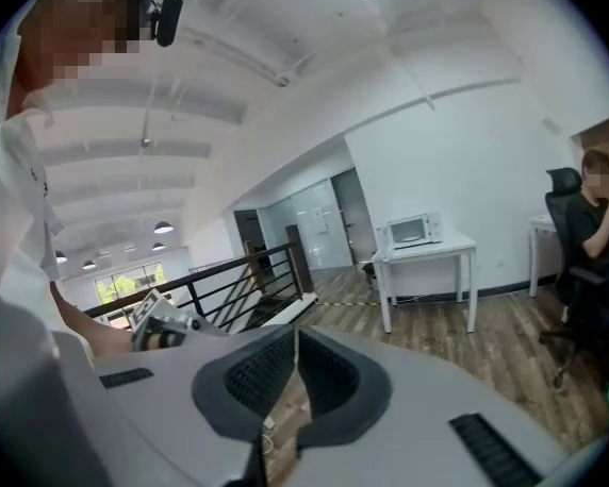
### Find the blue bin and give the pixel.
No blue bin in view, so I can't say.

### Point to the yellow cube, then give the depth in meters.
There isn't a yellow cube in this view.

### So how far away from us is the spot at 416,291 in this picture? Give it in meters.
1.70 meters or so.

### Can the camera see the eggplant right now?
no

